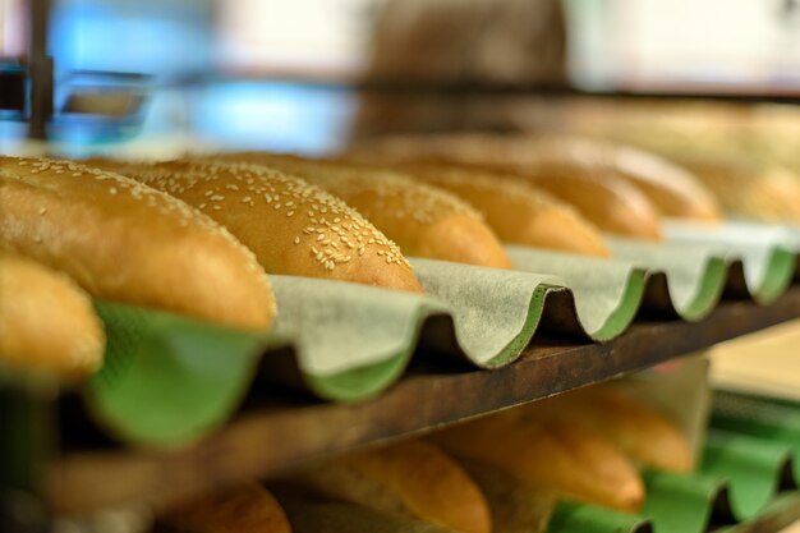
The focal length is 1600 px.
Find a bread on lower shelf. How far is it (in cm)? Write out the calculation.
Location: (551, 458)
Endpoints: (433, 435), (643, 486)
Size in the image = sqrt((643 - 433)**2 + (486 - 435)**2) = 216 px
True size ~ 13.2 cm
Distance = focal length * true size / size in the image = 1600 * 13.2 / 216 = 97.8 cm
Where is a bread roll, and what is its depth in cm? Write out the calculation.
Location: (281, 221)
Endpoints: (92, 160), (419, 285)
Size in the image = sqrt((419 - 92)**2 + (285 - 160)**2) = 350 px
True size ~ 18.0 cm
Distance = focal length * true size / size in the image = 1600 * 18.0 / 350 = 82.3 cm
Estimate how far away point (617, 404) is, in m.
1.074
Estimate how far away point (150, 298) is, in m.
0.704
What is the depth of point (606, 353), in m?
0.839
